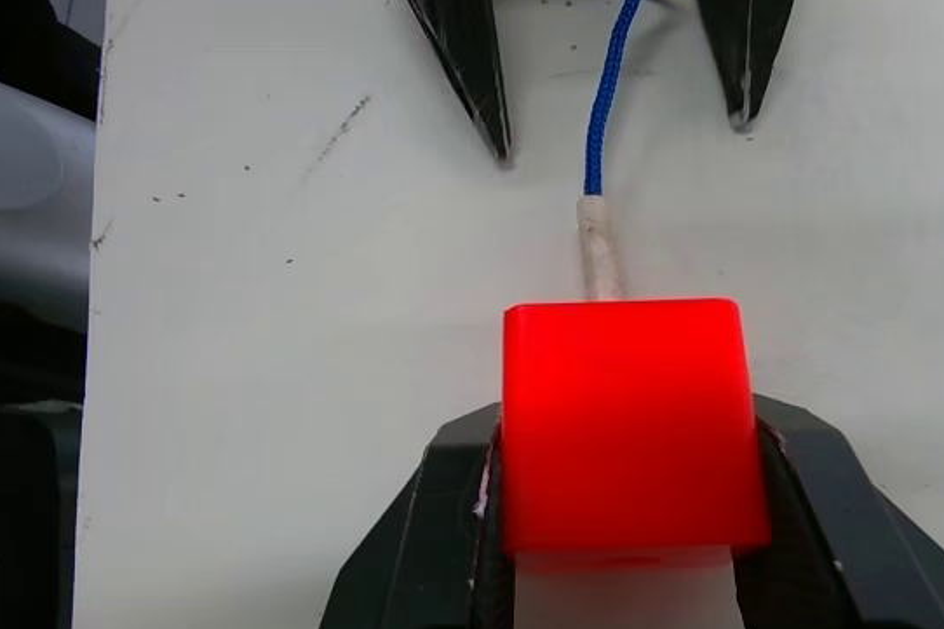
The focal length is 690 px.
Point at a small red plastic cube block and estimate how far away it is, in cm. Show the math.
Location: (631, 467)
Opposite edges: (503, 437), (755, 428)
Size in pixels = √((755 − 503)² + (437 − 428)²) = 252 px
True size ≈ 2.8 cm
Distance = focal length × true size / size in pixels = 690 × 2.8 / 252 = 7.7 cm
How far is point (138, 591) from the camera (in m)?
0.095
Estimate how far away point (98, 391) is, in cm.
10.4
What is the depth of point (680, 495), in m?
0.073
